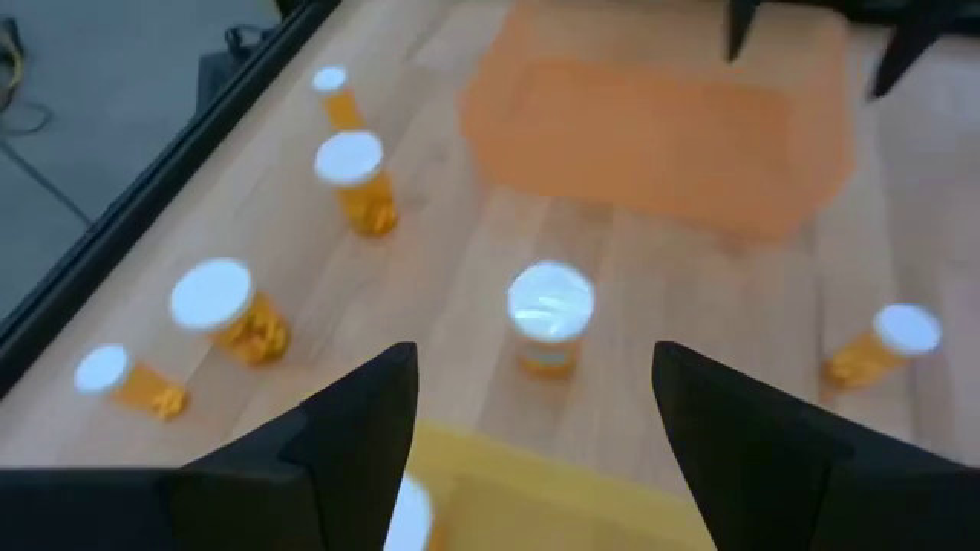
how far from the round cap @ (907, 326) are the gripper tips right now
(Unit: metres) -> 0.234 metres
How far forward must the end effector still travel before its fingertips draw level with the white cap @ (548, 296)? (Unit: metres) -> 0.143 metres
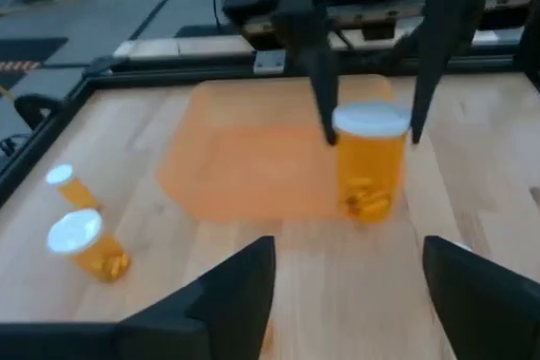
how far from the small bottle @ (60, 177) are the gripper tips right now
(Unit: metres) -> 0.370 metres
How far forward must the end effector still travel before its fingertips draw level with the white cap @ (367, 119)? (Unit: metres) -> 0.092 metres
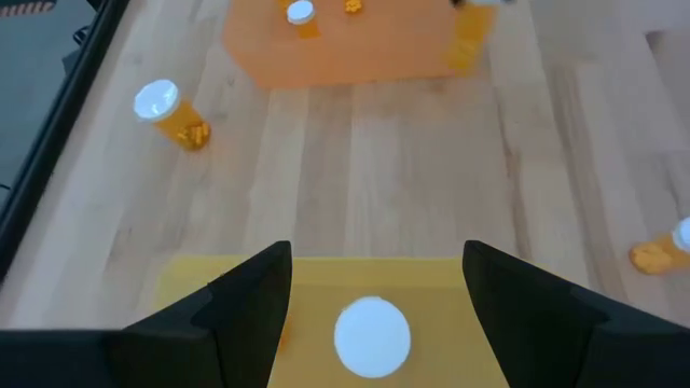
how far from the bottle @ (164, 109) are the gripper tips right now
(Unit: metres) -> 0.286 metres
